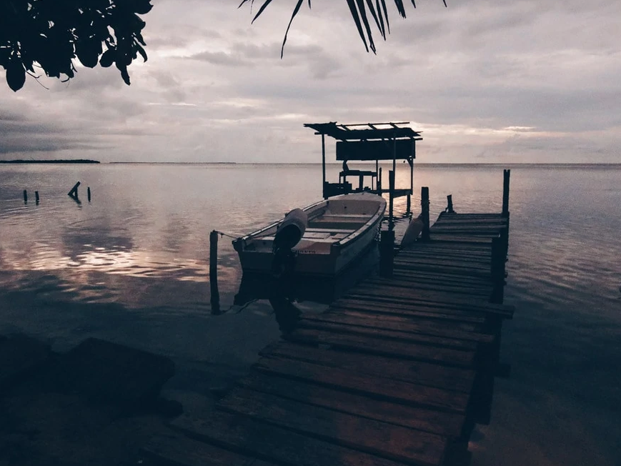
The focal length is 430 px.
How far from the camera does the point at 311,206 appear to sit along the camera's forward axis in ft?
60.3

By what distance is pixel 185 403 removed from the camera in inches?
263

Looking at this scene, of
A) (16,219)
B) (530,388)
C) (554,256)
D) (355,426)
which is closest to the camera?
(355,426)

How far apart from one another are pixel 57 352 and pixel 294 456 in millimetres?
6481

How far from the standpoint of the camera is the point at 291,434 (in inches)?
164

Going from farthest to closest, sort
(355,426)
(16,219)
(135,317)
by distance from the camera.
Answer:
1. (16,219)
2. (135,317)
3. (355,426)

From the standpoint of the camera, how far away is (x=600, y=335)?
9551 millimetres

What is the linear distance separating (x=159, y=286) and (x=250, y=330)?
4.72 metres

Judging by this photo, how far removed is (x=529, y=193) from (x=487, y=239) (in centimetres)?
4627

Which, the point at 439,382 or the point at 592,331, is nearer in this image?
the point at 439,382

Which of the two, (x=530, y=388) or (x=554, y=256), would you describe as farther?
(x=554, y=256)

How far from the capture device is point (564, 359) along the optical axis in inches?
331

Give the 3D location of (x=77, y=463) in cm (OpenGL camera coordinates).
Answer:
(-261, -258, -477)

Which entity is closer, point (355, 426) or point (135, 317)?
point (355, 426)

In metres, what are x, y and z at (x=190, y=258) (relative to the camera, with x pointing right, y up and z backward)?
(-5.09, -1.07, -18.00)

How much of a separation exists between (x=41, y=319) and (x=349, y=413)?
30.5 feet

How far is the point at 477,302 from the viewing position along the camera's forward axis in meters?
8.37

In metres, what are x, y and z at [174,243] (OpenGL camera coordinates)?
(-6.92, -0.52, -21.54)

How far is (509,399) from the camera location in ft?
22.6

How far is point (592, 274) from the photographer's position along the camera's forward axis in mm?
14810

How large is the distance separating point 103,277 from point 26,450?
34.1 feet

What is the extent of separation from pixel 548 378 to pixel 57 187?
235 feet

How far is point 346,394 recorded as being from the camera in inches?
194
